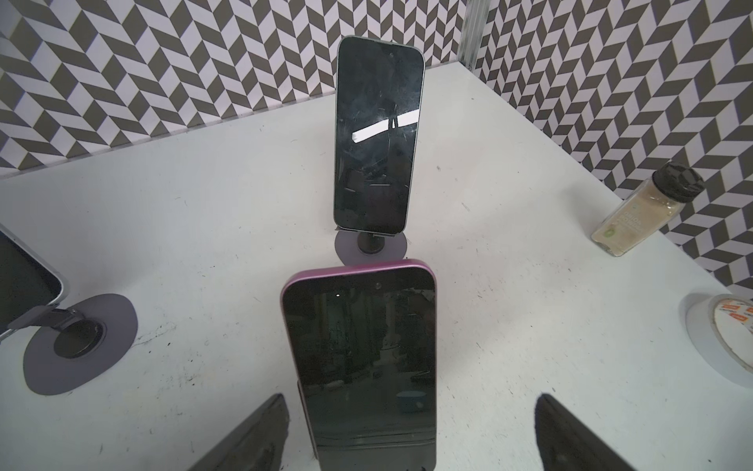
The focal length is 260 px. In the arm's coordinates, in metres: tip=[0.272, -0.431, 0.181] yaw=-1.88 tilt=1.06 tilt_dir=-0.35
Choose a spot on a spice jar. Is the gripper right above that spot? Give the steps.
Spice jar: at (647, 212)
Going straight down, the gripper lands at: (395, 425)
Error right in the image ≈ 0.269 m
Error up in the image ≈ 0.187 m
Image right, in the arm's axes = (cos(yaw), sin(yaw)) = (cos(-1.88), sin(-1.88)) = (-0.304, -0.953)
Image up, in the arm's axes = (-sin(yaw), cos(yaw)) = (0.953, -0.304)
Move = error right × image right + error up × image up = 0.269 × (-0.304, -0.953) + 0.187 × (0.953, -0.304) = (0.096, -0.313) m
New position = tip + move = (0.272, -0.431) + (0.096, -0.313) = (0.368, -0.744) m
Distance to move = √(0.096² + (-0.313)²) = 0.327 m
Lined up (within 0.02 m)? 0.327 ≥ 0.02, so no
